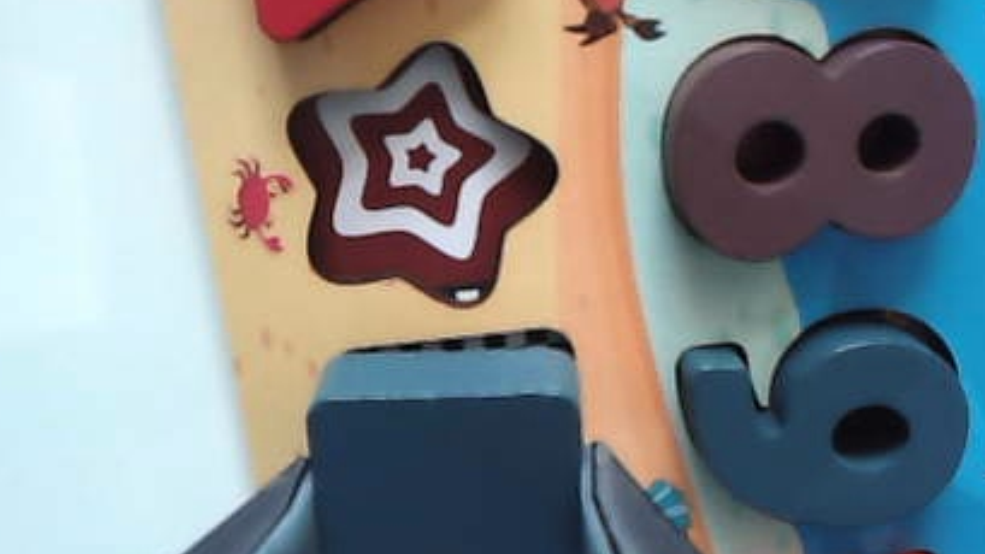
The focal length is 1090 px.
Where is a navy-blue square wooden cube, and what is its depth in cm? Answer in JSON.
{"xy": [444, 451], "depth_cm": 11.2}
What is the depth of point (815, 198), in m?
0.140
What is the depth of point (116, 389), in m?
0.153
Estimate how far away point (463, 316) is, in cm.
15.1
